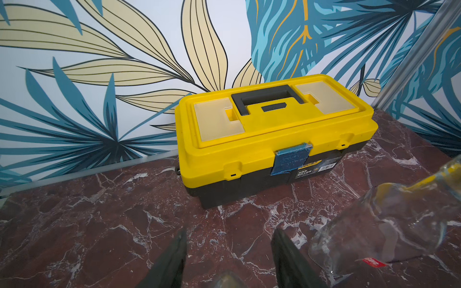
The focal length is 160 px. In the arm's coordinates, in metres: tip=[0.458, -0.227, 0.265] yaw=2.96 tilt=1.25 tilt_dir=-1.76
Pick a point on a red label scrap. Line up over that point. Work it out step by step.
Red label scrap: at (373, 261)
Where the gripper would land: (224, 286)
Error right in the picture ≈ 0.176 m
Error up in the picture ≈ 0.010 m
Picture right, in the arm's axes = (cos(yaw), sin(yaw)) = (cos(2.96), sin(2.96)) = (-0.984, 0.181)
Picture up, in the arm's axes = (-sin(yaw), cos(yaw)) = (-0.181, -0.984)
Move = error right * picture right + error up * picture up = 0.176 * (-0.984, 0.181) + 0.010 * (-0.181, -0.984) = (-0.175, 0.022) m
New position = tip + move = (0.458, -0.227) + (-0.175, 0.022) = (0.283, -0.205) m
Length of the move = sqrt((-0.175)^2 + 0.022^2) = 0.176 m
Lined up to begin with (within 0.02 m)? 0.176 >= 0.02, so no
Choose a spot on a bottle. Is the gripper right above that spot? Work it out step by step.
Bottle: at (389, 219)
Where the gripper would land: (224, 286)
Error right in the picture ≈ 0.163 m
Error up in the picture ≈ 0.032 m
Picture right, in the arm's axes = (cos(yaw), sin(yaw)) = (cos(2.96), sin(2.96)) = (-0.984, 0.181)
Picture up, in the arm's axes = (-sin(yaw), cos(yaw)) = (-0.181, -0.984)
Move = error right * picture right + error up * picture up = 0.163 * (-0.984, 0.181) + 0.032 * (-0.181, -0.984) = (-0.166, -0.002) m
New position = tip + move = (0.458, -0.227) + (-0.166, -0.002) = (0.292, -0.229) m
Length of the move = sqrt((-0.166)^2 + (-0.002)^2) = 0.166 m
Lined up (within 0.02 m)? 0.166 >= 0.02, so no
